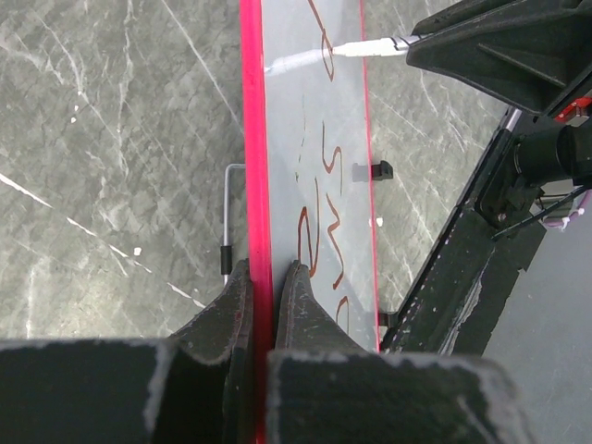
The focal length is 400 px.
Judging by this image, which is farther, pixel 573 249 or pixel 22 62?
pixel 573 249

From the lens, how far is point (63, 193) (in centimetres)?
32.2

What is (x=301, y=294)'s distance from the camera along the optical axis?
0.11 metres

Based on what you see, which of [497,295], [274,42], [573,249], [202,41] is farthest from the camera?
[573,249]

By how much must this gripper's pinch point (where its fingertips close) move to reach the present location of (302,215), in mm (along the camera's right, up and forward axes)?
(10, 21, 11)

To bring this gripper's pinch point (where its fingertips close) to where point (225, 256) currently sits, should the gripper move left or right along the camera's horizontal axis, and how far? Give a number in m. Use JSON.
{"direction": "left", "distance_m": 0.057}

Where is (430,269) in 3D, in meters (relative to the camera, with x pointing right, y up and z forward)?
(0.151, -0.053, 0.448)

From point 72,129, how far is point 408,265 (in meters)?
0.35

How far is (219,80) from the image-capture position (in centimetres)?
37.4

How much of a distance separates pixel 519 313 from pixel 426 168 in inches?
8.54

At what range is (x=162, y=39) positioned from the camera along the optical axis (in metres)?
0.36

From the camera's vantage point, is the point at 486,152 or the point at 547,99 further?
the point at 486,152

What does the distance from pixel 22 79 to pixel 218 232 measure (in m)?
0.20

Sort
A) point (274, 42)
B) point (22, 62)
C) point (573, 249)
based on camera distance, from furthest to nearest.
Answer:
point (573, 249)
point (22, 62)
point (274, 42)

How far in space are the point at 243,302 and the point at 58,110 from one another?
309mm

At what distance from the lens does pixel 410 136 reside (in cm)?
45.0

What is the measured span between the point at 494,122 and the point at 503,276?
0.19 metres

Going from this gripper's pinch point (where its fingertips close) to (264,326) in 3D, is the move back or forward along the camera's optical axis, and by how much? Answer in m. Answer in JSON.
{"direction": "back", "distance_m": 0.062}

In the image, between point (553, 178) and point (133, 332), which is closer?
point (133, 332)

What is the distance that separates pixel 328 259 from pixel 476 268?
33.1 centimetres

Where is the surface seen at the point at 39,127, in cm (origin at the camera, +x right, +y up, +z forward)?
(-20.8, 7.7, 31.9)

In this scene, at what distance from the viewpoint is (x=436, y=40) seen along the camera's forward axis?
0.21 m

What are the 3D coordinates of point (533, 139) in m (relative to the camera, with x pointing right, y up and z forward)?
(0.281, 0.098, 0.473)

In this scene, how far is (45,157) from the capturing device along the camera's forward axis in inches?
12.59

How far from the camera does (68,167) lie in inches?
12.79

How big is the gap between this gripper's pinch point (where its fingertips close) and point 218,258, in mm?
225

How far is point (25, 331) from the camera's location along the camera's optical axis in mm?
308
